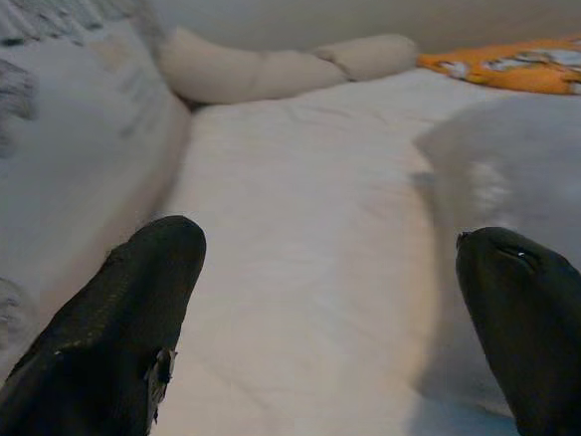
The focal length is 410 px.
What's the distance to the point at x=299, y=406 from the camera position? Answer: 30.2 cm
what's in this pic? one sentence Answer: A blurry wrist-camera view between two dark gripper fingers, showing a pale cloth-covered surface with cushion-like objects around it.
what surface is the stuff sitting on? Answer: A soft-looking surface covered in whitish cloth, probably a bed.
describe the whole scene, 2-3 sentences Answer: Two black gripper fingers come in from the lower left and lower right over a whitish, cloth-covered surface. A large pale cushion-like object with grey patterning is on the left, and a greyish, puffy-looking object is on the right. At the back there's a long beige roll and an orange patterned item, with a plain wall behind.
